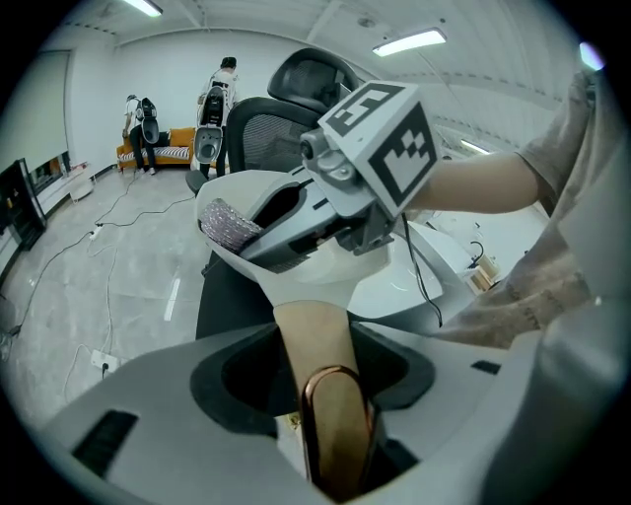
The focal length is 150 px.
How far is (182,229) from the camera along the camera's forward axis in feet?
3.717

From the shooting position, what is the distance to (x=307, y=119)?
0.310 meters

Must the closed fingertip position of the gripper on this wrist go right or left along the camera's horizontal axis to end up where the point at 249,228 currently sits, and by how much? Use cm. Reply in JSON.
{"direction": "left", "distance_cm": 6.4}

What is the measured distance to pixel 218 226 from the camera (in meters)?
0.111

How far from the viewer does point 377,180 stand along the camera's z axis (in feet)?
0.245

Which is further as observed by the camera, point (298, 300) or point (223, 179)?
point (223, 179)

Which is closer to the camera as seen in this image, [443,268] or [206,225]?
[206,225]

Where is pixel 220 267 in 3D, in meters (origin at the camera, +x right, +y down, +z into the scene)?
(-0.141, 0.024, 0.202)

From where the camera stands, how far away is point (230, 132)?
0.256 meters

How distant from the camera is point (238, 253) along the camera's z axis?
13.0 centimetres

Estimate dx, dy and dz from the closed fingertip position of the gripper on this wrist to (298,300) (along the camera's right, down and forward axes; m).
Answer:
(-0.021, -0.014, 0.007)

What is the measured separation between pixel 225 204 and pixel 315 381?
148 mm

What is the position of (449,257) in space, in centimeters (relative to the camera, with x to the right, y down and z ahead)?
(64.2, 3.0, 56.1)

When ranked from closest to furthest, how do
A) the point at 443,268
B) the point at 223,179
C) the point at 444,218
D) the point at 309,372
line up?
the point at 309,372
the point at 223,179
the point at 443,268
the point at 444,218

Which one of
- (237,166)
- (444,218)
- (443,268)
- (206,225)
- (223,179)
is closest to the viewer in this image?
(206,225)

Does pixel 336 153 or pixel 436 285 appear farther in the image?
pixel 436 285

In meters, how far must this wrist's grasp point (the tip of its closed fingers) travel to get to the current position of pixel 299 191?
0.116

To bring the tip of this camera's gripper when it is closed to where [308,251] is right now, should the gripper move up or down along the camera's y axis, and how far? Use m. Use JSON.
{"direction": "up", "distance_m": 0.054}

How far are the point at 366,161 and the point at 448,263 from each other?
0.716 meters

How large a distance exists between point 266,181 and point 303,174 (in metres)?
0.194

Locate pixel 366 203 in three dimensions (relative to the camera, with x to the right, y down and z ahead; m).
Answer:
(0.033, -0.030, 0.088)

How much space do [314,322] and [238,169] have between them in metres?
0.408

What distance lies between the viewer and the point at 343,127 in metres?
0.077

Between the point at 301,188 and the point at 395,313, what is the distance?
0.274 m

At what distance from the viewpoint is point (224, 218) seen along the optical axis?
0.111m

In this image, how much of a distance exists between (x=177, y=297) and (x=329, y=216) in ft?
3.868

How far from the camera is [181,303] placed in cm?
75.4
